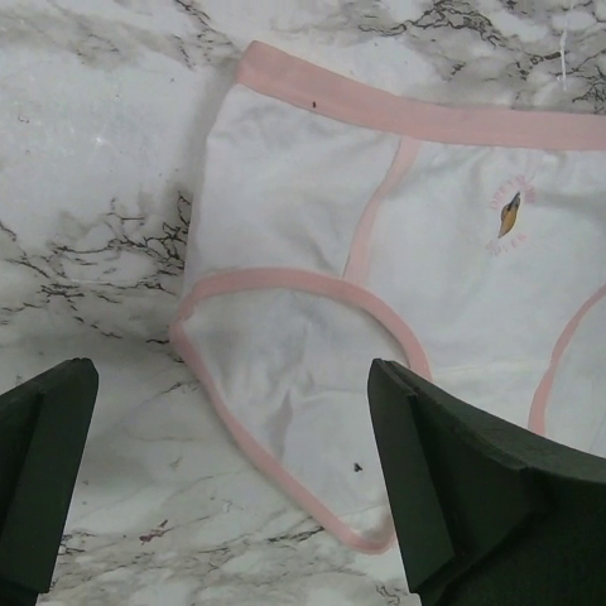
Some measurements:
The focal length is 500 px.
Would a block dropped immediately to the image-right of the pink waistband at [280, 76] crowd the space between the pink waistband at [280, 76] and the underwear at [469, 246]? yes
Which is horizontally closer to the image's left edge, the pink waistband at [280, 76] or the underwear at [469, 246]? the pink waistband
